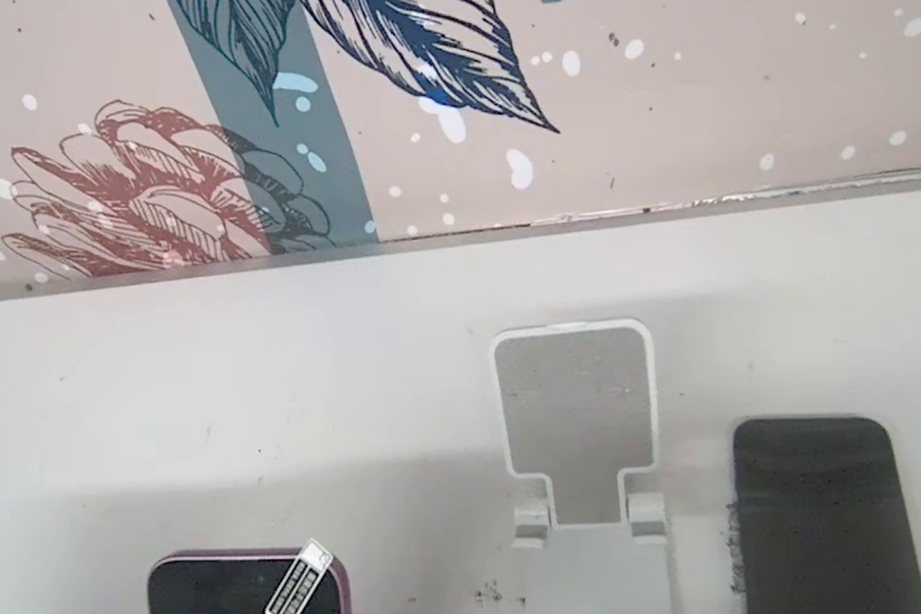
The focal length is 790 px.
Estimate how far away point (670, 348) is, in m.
0.450
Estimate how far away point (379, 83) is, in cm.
51.2
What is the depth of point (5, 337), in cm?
58.7
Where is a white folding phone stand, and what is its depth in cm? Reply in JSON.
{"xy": [576, 378], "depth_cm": 31.8}
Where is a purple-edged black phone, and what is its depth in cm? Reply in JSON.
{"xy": [249, 612], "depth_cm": 26.2}
